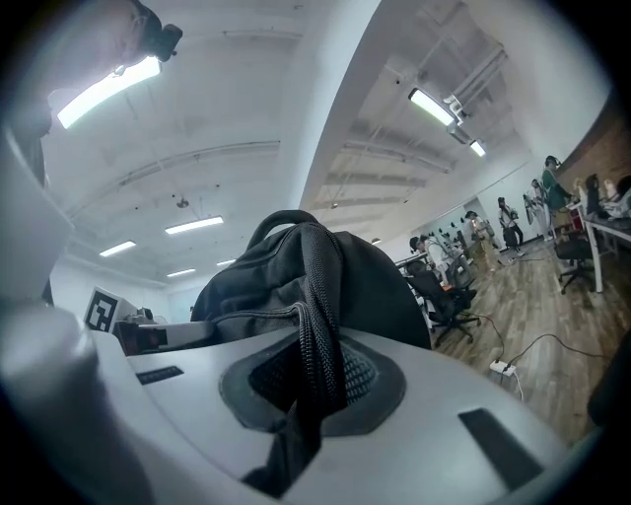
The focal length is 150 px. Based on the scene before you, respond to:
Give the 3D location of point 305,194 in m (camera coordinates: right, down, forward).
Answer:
(-0.145, -0.656, 1.664)

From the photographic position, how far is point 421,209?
583.7cm

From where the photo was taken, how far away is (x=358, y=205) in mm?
5638

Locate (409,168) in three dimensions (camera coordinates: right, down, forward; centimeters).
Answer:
(303.1, -274.2, 408.9)

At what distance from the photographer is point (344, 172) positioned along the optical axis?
12.028ft

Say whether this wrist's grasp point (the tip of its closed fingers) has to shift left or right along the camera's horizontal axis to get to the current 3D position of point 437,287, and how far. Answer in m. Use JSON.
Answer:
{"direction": "right", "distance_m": 1.230}

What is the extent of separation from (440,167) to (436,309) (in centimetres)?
505.2

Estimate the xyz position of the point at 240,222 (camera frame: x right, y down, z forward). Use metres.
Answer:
(-2.484, -0.925, 4.420)

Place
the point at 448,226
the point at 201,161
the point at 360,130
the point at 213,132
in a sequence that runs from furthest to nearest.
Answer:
the point at 448,226
the point at 360,130
the point at 201,161
the point at 213,132

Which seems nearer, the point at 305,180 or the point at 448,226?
the point at 305,180

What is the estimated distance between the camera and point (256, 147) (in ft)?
6.558

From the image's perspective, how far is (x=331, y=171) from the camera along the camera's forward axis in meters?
3.512

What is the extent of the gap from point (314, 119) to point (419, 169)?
16.958ft

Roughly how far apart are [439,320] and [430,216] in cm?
608.0

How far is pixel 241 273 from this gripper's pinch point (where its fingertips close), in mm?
104

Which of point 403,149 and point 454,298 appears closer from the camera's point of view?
point 454,298

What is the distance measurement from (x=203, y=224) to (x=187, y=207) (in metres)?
1.185

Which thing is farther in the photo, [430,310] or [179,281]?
[179,281]

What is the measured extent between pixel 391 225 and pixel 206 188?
7604mm

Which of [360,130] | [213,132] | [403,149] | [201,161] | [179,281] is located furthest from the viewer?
[179,281]

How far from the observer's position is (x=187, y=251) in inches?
190.75

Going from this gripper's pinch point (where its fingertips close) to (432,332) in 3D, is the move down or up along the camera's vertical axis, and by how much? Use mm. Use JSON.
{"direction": "down", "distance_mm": 1116}

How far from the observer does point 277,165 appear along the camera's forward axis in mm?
2806

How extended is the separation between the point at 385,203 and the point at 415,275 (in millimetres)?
5699

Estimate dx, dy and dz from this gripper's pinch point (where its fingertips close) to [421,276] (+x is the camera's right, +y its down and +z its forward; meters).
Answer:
(1.098, 0.214, 1.267)

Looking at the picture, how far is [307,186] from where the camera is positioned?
60.38 inches

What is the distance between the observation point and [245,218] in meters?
4.337
